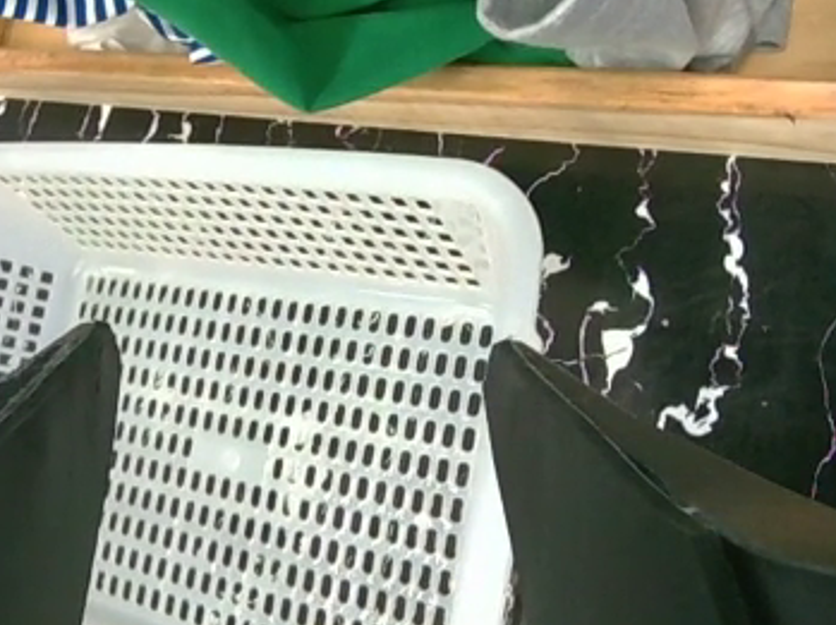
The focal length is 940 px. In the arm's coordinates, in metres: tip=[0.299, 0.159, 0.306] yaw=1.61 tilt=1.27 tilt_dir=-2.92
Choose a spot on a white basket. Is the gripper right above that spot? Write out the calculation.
White basket: at (295, 614)
Where the gripper would land: (645, 493)
Error right in the image ≈ -0.164 m
Error up in the image ≈ -0.048 m
Image right, in the arm's axes = (cos(yaw), sin(yaw)) = (cos(1.61), sin(1.61)) = (-0.039, 0.999)
Image up, in the arm's axes = (-sin(yaw), cos(yaw)) = (-0.999, -0.039)
Move = error right × image right + error up × image up = -0.164 × (-0.039, 0.999) + (-0.048) × (-0.999, -0.039) = (0.054, -0.162) m
New position = tip + move = (0.299, 0.159) + (0.054, -0.162) = (0.353, -0.003) m
Length of the move = √(0.054² + (-0.162)²) = 0.171 m
Lined up (within 0.02 m)? 0.171 ≥ 0.02, so no
